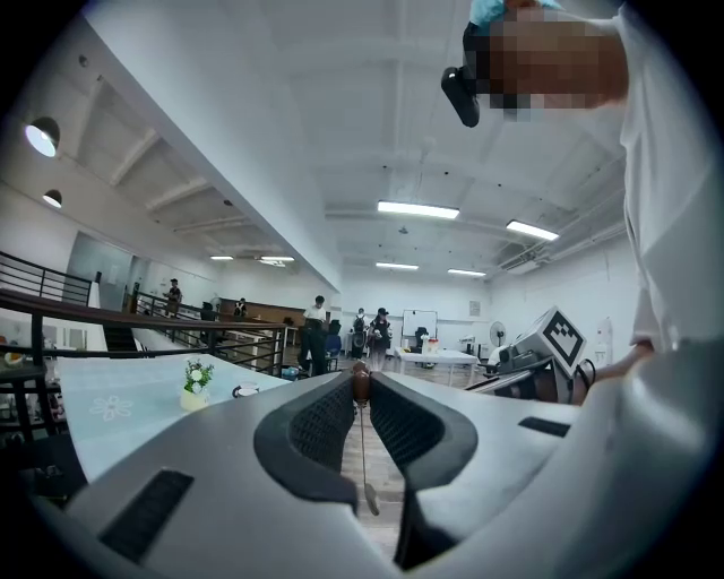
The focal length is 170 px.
The distance between the lens and the spot at (368, 283) is 5.82 metres.
Seen from the camera, the spot at (390, 141) lies at a depth of 1.97 metres.
In this photo, of the spot at (436, 192) and the spot at (283, 301), the more distant one is the spot at (283, 301).
Measured from the camera, the spot at (492, 309) is 5.40 metres away.
The z-distance from the camera to the spot at (368, 282) is 5.83 metres.
The distance from the camera to the spot at (330, 313) comes out to 5.77 metres.
